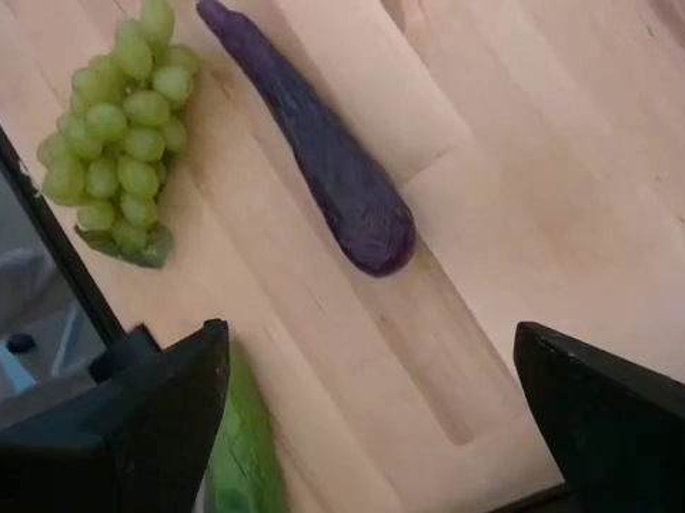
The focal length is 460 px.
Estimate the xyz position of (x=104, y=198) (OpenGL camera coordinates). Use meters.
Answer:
(-0.128, 0.031, -0.245)

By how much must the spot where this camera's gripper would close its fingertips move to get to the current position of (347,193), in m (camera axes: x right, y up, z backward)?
(-0.007, 0.047, -0.092)

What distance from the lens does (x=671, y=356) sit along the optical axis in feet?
0.672

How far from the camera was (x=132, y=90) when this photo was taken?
232 mm

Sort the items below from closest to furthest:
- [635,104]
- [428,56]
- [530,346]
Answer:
[530,346]
[635,104]
[428,56]

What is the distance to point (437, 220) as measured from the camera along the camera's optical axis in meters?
0.228

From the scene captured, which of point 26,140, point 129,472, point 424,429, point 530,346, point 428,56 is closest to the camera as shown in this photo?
point 129,472

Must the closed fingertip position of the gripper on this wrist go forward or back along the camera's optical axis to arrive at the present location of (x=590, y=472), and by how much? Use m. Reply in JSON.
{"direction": "back", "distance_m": 0.028}

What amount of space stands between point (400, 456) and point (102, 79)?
0.248m

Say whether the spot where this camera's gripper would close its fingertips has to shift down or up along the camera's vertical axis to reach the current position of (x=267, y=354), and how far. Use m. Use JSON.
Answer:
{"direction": "down", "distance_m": 0.038}

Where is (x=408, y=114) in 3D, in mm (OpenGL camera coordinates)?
(32, 69, -225)

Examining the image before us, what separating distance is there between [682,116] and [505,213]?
0.079m

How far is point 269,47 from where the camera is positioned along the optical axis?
0.738 feet

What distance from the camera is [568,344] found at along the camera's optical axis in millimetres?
91

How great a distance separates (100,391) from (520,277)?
0.193 m

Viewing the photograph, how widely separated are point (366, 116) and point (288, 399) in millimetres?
164

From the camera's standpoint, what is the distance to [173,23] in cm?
22.8

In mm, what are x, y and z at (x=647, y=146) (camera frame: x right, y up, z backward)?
(129, 47, -197)

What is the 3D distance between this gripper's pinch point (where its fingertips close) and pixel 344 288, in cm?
13.9

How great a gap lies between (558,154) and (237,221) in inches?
6.62

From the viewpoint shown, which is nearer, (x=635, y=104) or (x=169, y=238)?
(x=635, y=104)

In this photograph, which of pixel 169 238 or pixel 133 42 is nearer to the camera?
pixel 133 42

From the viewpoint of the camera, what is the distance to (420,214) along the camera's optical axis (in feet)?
0.756

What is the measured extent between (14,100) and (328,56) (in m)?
0.223

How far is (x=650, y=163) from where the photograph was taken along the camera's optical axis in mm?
197

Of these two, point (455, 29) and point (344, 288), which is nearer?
point (455, 29)

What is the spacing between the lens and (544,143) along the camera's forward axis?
8.22 inches
